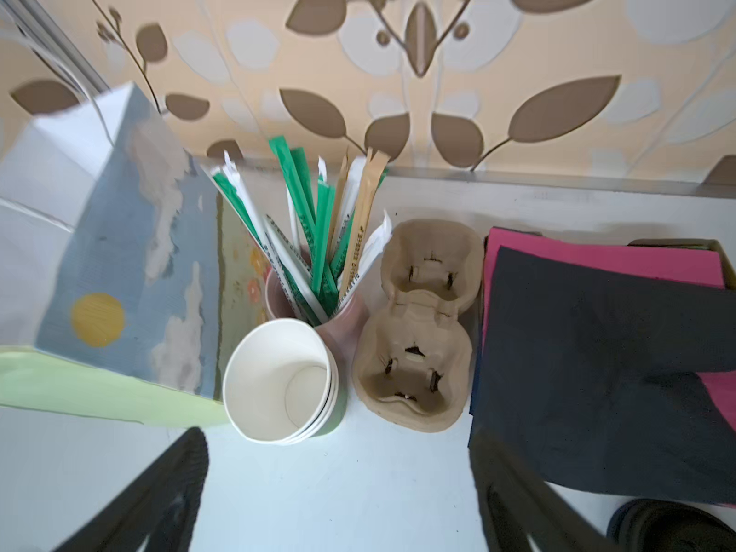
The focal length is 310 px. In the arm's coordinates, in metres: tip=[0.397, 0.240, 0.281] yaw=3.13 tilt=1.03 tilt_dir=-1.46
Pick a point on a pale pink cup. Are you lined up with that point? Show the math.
Pale pink cup: at (341, 332)
Going straight down, the gripper lands at: (390, 464)
Error right in the image: about -0.033 m
Error up in the image: about 0.107 m
Image right, in the arm's axes = (cos(yaw), sin(yaw)) = (cos(3.13), sin(3.13)) = (-1.000, 0.012)
Image up, in the arm's axes = (-sin(yaw), cos(yaw)) = (-0.012, -1.000)
Move = error right * image right + error up * image up = -0.033 * (-1.000, 0.012) + 0.107 * (-0.012, -1.000) = (0.032, -0.107) m
New position = tip + move = (0.397, 0.240) + (0.032, -0.107) = (0.429, 0.133) m
Distance to move = sqrt(0.032^2 + (-0.107)^2) = 0.112 m
Lined up (within 0.02 m)? 0.112 >= 0.02, so no
